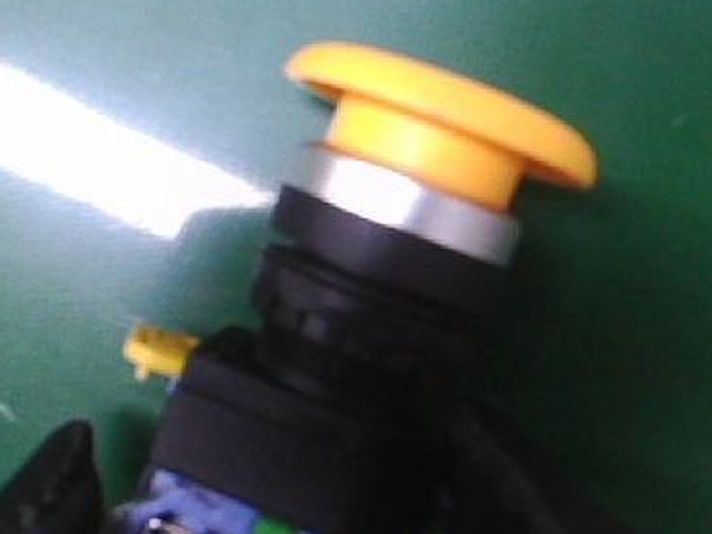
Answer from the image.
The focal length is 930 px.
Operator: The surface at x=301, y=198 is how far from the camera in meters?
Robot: 0.101 m
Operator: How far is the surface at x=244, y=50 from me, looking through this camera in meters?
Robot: 0.117 m
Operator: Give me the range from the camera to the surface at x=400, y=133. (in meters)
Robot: 0.098 m
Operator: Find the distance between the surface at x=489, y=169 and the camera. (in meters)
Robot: 0.100 m
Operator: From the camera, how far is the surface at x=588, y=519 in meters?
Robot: 0.090 m
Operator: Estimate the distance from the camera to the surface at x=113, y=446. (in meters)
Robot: 0.120 m
